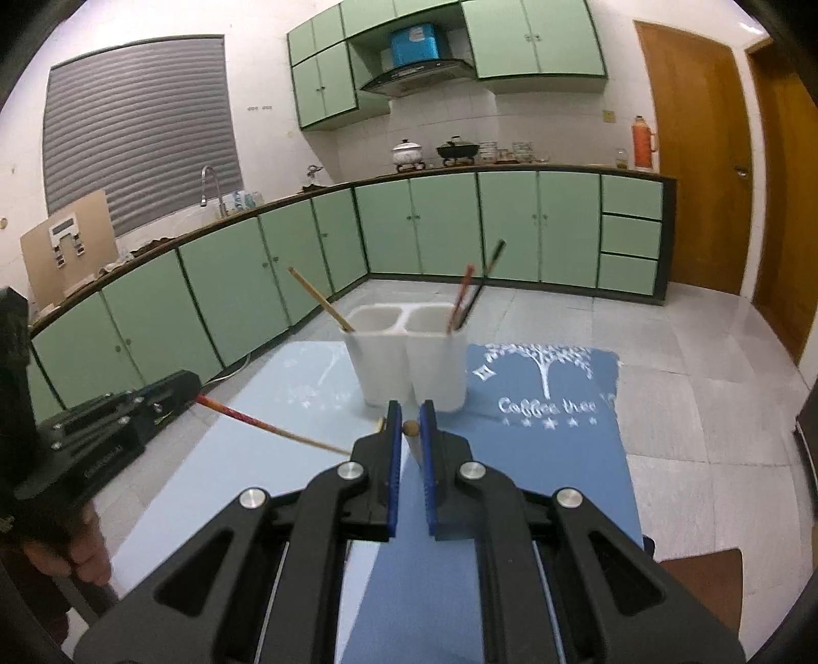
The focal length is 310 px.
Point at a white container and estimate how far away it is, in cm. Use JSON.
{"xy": [435, 353], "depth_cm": 34.8}
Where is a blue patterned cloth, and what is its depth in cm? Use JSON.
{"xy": [538, 416], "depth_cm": 36.1}
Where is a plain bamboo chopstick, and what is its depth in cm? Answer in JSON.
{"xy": [331, 310], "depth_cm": 35.3}
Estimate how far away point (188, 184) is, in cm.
147.6
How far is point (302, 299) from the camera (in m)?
1.833
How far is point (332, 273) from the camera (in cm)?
206.4
